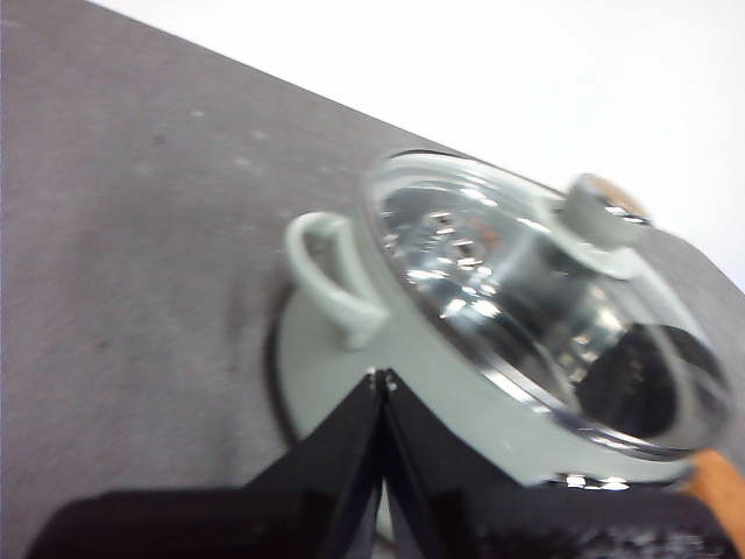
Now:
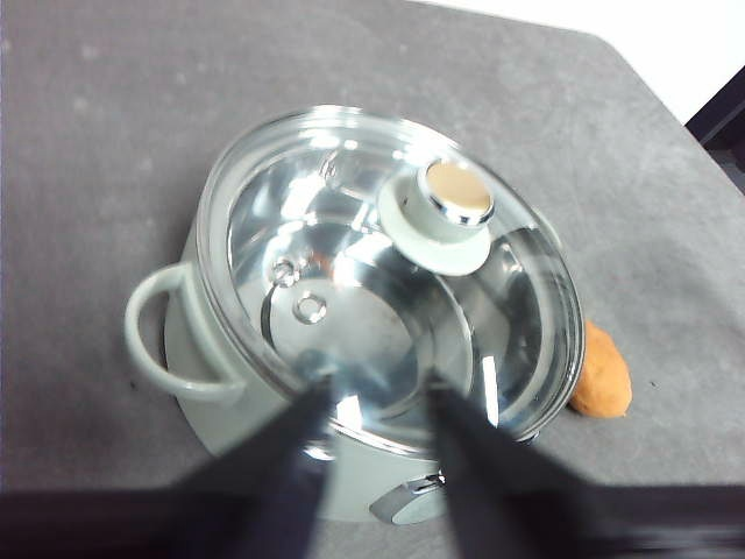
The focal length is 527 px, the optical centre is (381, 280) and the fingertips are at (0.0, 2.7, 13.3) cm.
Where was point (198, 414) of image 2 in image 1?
[302, 376]
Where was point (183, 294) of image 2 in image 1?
[336, 241]
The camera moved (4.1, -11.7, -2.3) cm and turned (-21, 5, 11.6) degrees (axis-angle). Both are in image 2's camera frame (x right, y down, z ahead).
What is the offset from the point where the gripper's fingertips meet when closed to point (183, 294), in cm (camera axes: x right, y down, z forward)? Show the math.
Same point in image 1: (336, 241)
Lens distortion: small
Without the rotation = (336, 241) rotated by (21, -5, -11.6) degrees = (253, 48)
Parallax in y = 48 - 294 = -246 px
Pixels from centre = 48 - 280 = -232 px
Depth = (focal length * move down - pixels from centre * move ahead) / parallax = (527 * (-11.7) - (-232) * (-2.3)) / (-246) = (-6165.9 - 533.6) / (-246) = -6699.5 / (-246) = 27.2 cm
Right of the camera = (x - centre x) * depth / focal length = (183 - 381) * 27.2 / 527 = -10.2 cm
Down from the camera = (y - centre y) * depth / focal length = (294 - 280) * 27.2 / 527 = 0.7 cm
From the fingertips = (right, down, depth) - fingertips = (-10.2, 0.7, 27.2) - (0.0, 2.7, 13.3) = (-10.2, -2.0, 13.9) cm
Between the fingers? no
